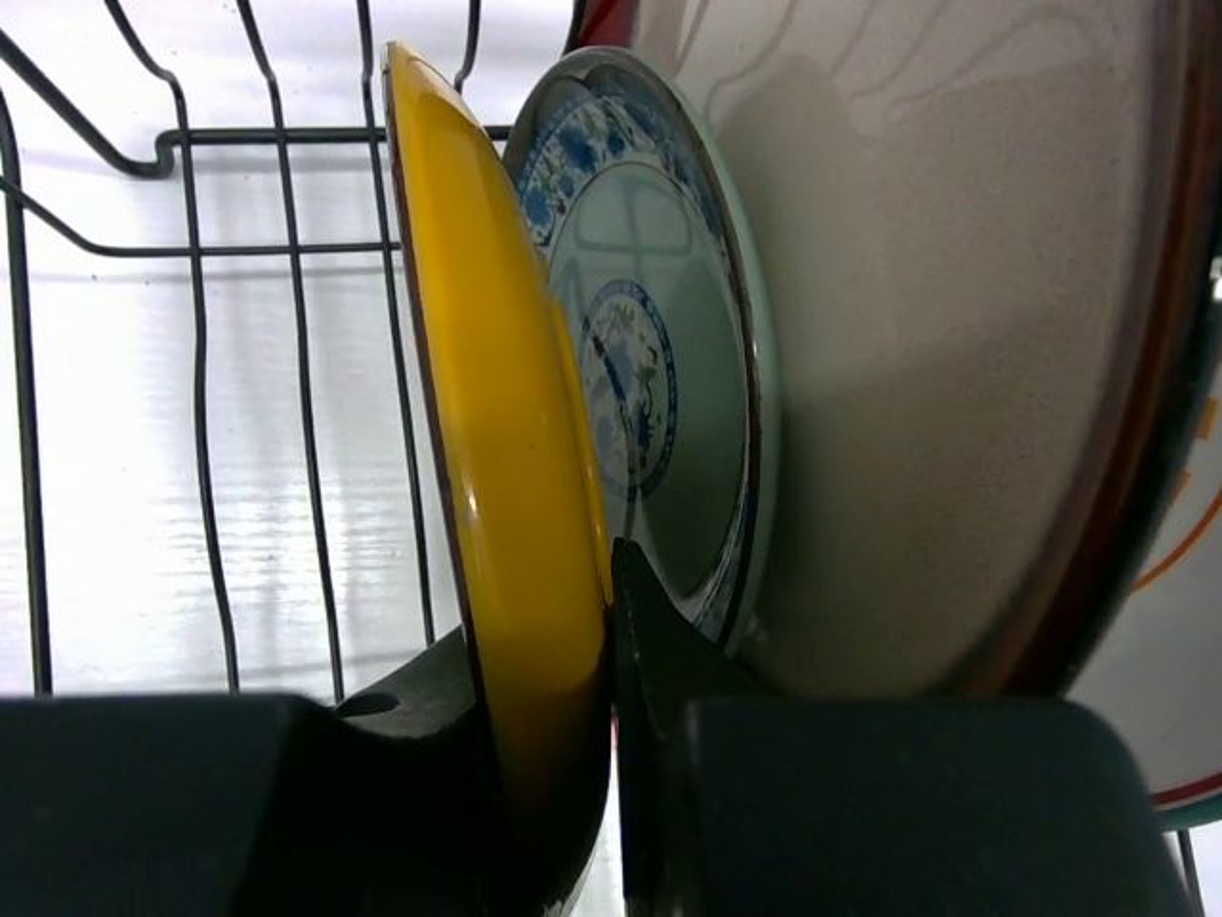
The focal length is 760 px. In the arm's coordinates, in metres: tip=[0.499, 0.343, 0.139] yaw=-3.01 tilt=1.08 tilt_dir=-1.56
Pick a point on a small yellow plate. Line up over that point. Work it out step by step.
Small yellow plate: pixel (506, 478)
Where the gripper would land: (532, 583)
Offset right in the image ≈ -0.021 m
Offset up in the image ≈ 0.004 m
Image right, in the arm's axes = (cos(yaw), sin(yaw)) = (cos(-3.01), sin(-3.01)) = (-0.991, -0.131)
Image up, in the arm's axes = (-sin(yaw), cos(yaw)) = (0.131, -0.991)
Move = offset right · image right + offset up · image up = -0.021 · (-0.991, -0.131) + 0.004 · (0.131, -0.991) = (0.021, -0.001) m
New position = tip + move = (0.499, 0.343) + (0.021, -0.001) = (0.520, 0.342) m
Distance to move = √(0.021² + (-0.001)²) = 0.021 m
Lined up before the move (within 0.02 m)? 0.021 ≥ 0.02, so no
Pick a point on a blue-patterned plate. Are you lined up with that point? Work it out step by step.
Blue-patterned plate: pixel (659, 363)
Where the gripper would land: (532, 583)
Offset right in the image ≈ 0.016 m
Offset up in the image ≈ 0.041 m
Image right, in the arm's axes = (cos(yaw), sin(yaw)) = (cos(-3.01), sin(-3.01)) = (-0.991, -0.131)
Image up, in the arm's axes = (-sin(yaw), cos(yaw)) = (0.131, -0.991)
Move = offset right · image right + offset up · image up = 0.016 · (-0.991, -0.131) + 0.041 · (0.131, -0.991) = (-0.010, -0.043) m
New position = tip + move = (0.499, 0.343) + (-0.010, -0.043) = (0.489, 0.300) m
Distance to move = √((-0.010)² + (-0.043)²) = 0.044 m
Lined up (within 0.02 m)? 0.044 ≥ 0.02, so no
